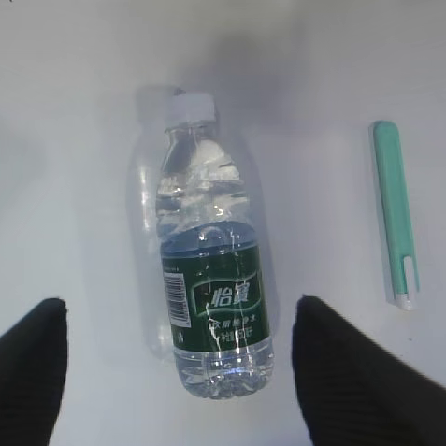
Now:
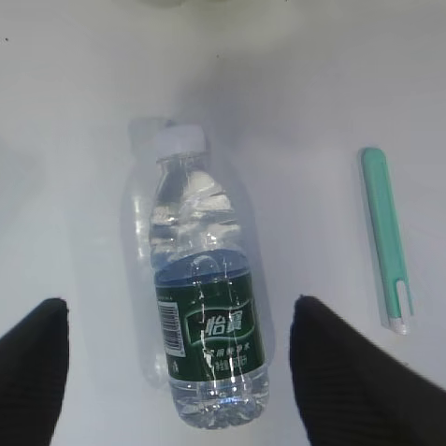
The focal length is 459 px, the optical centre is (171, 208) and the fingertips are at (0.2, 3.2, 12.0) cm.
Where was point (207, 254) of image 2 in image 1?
[214, 226]
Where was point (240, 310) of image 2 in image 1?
[247, 282]
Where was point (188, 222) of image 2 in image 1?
[194, 193]
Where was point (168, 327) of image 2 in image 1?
[174, 298]
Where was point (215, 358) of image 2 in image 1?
[221, 329]
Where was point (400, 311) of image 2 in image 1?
[406, 288]
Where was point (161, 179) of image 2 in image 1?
[168, 148]
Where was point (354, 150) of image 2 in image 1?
[366, 123]
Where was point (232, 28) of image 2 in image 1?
out of view
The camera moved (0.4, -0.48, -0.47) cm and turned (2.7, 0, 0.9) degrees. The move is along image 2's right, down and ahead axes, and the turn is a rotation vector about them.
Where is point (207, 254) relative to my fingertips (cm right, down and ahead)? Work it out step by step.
Same point in image 1: (214, 226)
Lens distortion: small
With the camera's turn undone = (214, 226) rotated by (-2.7, 0, -0.9) degrees = (215, 247)
Parallax in x = 215 - 207 = 8 px, too small to triangulate
Estimated depth ≈ 26.8 cm
Right of the camera = (x - centre x) · depth / focal length = (207 - 171) · 26.8 / 459 = 2.1 cm
Down from the camera = (y - centre y) · depth / focal length = (254 - 208) · 26.8 / 459 = 2.7 cm
From the fingertips = (right, down, depth) - fingertips = (2.1, 2.7, 26.8) - (0.2, 3.2, 12.0) = (1.9, -0.5, 14.8) cm
Between the fingers? no
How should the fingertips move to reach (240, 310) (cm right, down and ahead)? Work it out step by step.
Same point in image 1: (247, 282)
Lens distortion: small
With the camera's turn undone = (247, 282) rotated by (-2.7, 0, -0.9) degrees = (249, 303)
Parallax in x = 249 - 240 = 9 px, too small to triangulate
Estimated depth ≈ 26.2 cm
Right of the camera = (x - centre x) · depth / focal length = (240 - 171) · 26.2 / 459 = 3.9 cm
Down from the camera = (y - centre y) · depth / focal length = (310 - 208) · 26.2 / 459 = 5.8 cm
From the fingertips = (right, down, depth) - fingertips = (3.9, 5.8, 26.2) - (0.2, 3.2, 12.0) = (3.7, 2.6, 14.2) cm
Between the fingers? no
